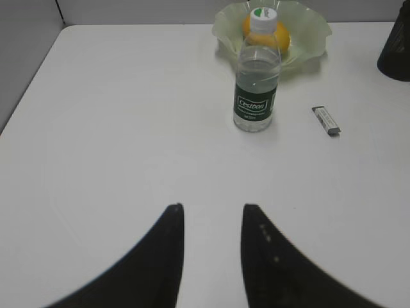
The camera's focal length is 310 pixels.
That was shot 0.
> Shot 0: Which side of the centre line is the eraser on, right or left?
Right.
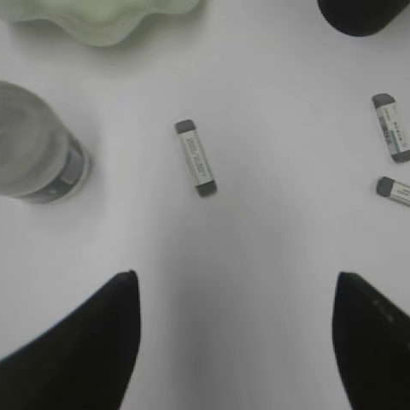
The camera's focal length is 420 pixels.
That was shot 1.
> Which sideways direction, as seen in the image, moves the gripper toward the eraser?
Right.
